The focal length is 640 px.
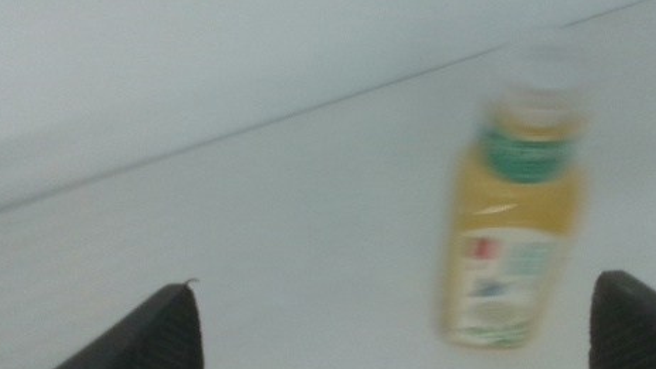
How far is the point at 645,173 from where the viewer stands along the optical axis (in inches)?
17.88

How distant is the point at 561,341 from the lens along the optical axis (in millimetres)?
382

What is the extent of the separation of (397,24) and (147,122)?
20.6 centimetres

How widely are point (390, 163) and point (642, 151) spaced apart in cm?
19.0

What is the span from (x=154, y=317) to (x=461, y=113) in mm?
438

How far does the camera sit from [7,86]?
43.3cm

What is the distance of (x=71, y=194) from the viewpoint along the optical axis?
0.500 m

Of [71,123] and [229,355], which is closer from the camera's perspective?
[229,355]

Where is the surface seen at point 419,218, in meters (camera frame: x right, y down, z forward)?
(0.065, 0.024, 0.451)

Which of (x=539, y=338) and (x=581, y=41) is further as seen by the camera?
(x=581, y=41)

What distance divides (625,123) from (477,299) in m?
0.243

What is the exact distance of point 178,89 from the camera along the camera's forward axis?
1.572ft

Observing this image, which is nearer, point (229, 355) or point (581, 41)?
point (229, 355)

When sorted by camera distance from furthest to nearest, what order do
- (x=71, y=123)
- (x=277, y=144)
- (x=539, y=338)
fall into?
(x=277, y=144) → (x=71, y=123) → (x=539, y=338)

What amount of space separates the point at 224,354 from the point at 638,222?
0.948 feet

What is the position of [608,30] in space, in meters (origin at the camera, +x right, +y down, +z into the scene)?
(0.253, -0.139, 0.558)

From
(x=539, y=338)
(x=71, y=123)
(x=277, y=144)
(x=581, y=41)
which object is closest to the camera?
(x=539, y=338)

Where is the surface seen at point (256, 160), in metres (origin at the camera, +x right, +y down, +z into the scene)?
(-0.055, -0.019, 0.502)

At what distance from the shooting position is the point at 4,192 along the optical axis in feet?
1.632

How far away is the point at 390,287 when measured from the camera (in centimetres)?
41.9

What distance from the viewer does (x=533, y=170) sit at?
264 mm

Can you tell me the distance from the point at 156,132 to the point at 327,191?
14.0cm

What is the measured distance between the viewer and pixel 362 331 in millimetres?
402
